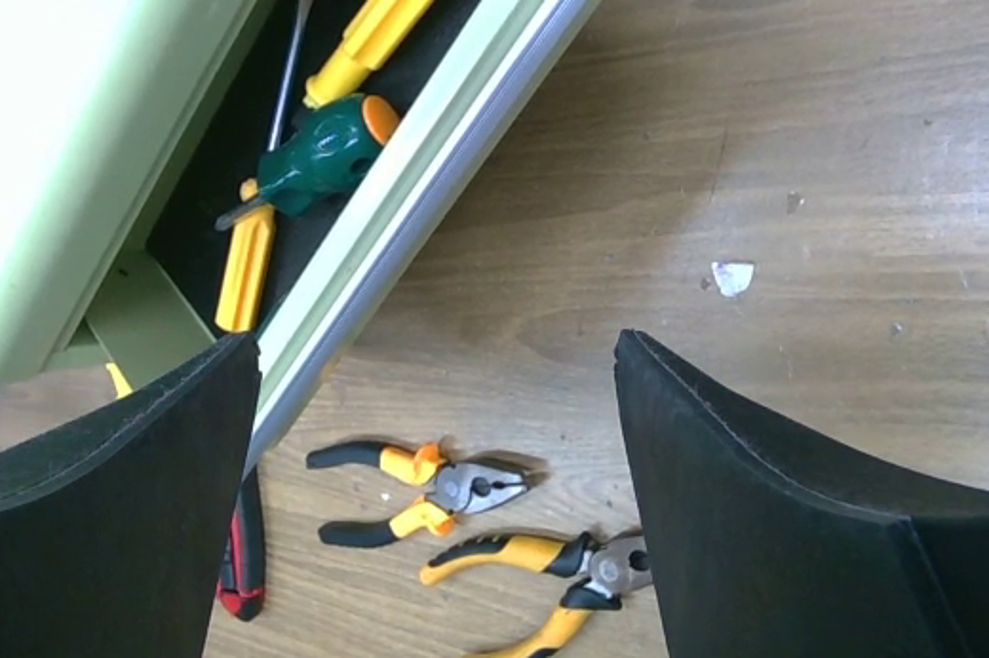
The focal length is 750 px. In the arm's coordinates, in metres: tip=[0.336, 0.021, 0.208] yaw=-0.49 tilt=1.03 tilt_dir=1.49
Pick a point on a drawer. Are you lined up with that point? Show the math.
Drawer: pixel (94, 270)
Spot straight below the gripper: (705, 310)
Offset right in the picture ≈ -0.183 m
Offset up in the picture ≈ 0.018 m
Picture right, in the arm's axes = (cos(yaw), sin(yaw)) = (cos(-0.49), sin(-0.49)) = (0.882, -0.471)
Picture up, in the arm's axes = (-sin(yaw), cos(yaw)) = (0.471, 0.882)
Move = offset right × picture right + offset up × picture up = -0.183 × (0.882, -0.471) + 0.018 × (0.471, 0.882) = (-0.153, 0.102) m
Goal = tip + move = (0.336, 0.021) + (-0.153, 0.102) = (0.183, 0.123) m
Distance to move = √((-0.153)² + 0.102²) = 0.184 m
Lined up (within 0.02 m)? 0.184 ≥ 0.02, so no
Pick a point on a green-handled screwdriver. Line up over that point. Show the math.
Green-handled screwdriver: pixel (322, 162)
Spot straight below the gripper: (705, 310)
Offset right in the picture ≈ -0.107 m
Offset up in the picture ≈ 0.058 m
Picture right, in the arm's axes = (cos(yaw), sin(yaw)) = (cos(-0.49), sin(-0.49)) = (0.882, -0.471)
Picture up, in the arm's axes = (-sin(yaw), cos(yaw)) = (0.471, 0.882)
Move = offset right × picture right + offset up × picture up = -0.107 × (0.882, -0.471) + 0.058 × (0.471, 0.882) = (-0.067, 0.102) m
Goal = tip + move = (0.336, 0.021) + (-0.067, 0.102) = (0.269, 0.123) m
Distance to move = √((-0.067)² + 0.102²) = 0.122 m
Lined up before moving (within 0.02 m)? 0.122 ≥ 0.02, so no
